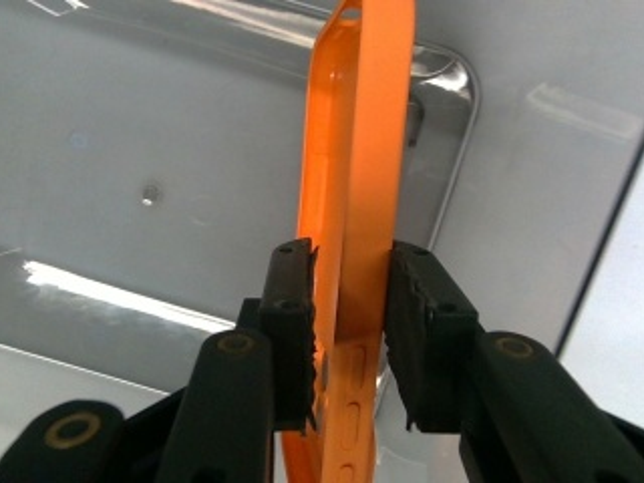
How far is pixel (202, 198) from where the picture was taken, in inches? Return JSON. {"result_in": 6.7}
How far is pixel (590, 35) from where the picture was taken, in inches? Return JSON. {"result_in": 6.3}
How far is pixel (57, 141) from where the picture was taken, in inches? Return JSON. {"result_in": 6.6}
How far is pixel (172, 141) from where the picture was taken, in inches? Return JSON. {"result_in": 6.6}
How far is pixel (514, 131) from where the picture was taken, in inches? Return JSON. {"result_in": 6.5}
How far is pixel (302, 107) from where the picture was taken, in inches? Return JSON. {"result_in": 6.5}
